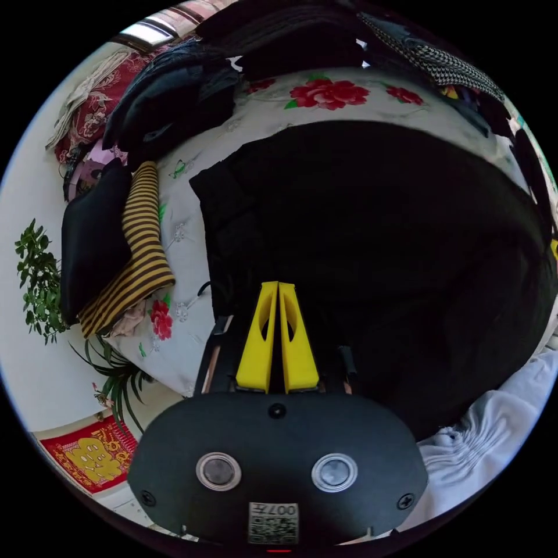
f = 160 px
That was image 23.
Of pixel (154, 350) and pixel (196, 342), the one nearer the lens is pixel (196, 342).
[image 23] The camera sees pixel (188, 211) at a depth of 10.0 inches.
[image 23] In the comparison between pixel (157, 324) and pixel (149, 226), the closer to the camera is pixel (149, 226).
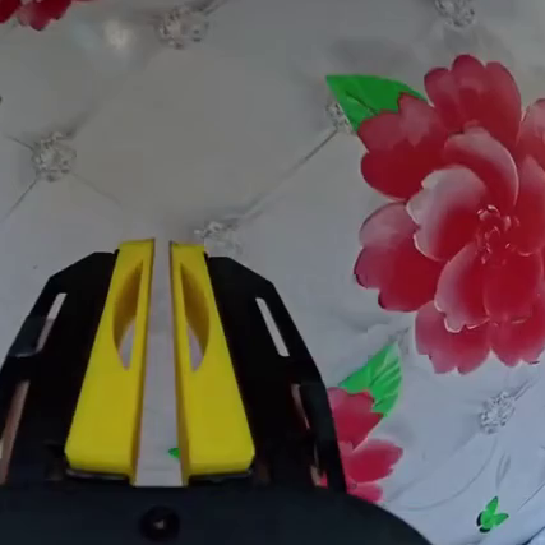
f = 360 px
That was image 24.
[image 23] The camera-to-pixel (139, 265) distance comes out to 8.7 inches.
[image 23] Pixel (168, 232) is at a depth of 10.6 inches.
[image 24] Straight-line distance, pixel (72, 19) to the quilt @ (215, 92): 5.2 inches.
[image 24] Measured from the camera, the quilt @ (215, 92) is 8.4 inches away.
